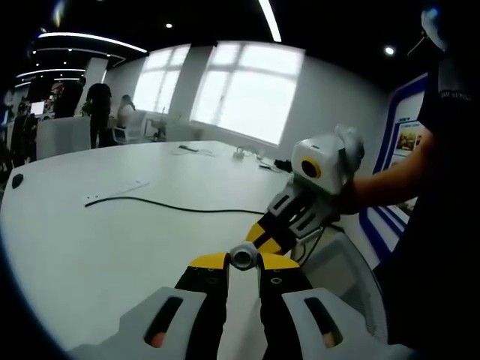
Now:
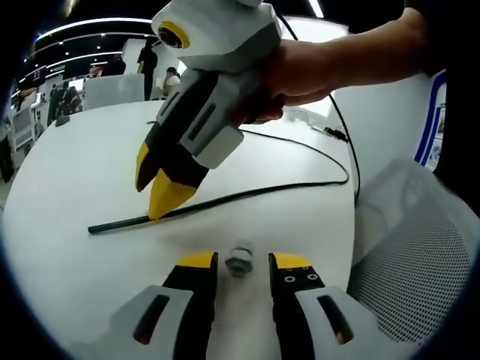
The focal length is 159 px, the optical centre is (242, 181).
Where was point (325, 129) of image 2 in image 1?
[276, 162]
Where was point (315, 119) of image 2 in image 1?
[265, 150]
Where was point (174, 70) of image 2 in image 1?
[128, 99]
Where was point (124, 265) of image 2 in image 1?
out of view
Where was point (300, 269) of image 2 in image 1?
on the gripper
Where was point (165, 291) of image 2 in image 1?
on the gripper
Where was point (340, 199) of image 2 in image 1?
hidden
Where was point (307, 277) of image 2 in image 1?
on the gripper
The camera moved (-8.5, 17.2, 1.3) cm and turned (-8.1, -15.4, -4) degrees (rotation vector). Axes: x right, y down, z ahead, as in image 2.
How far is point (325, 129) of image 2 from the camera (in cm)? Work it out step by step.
Same point in image 1: (276, 162)
Lens distortion: too large to triangulate
Depth by eye ≈ 150.6 cm
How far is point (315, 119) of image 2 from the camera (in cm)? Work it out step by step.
Same point in image 1: (265, 150)
Lens distortion: too large to triangulate
Depth by eye ≈ 217.2 cm
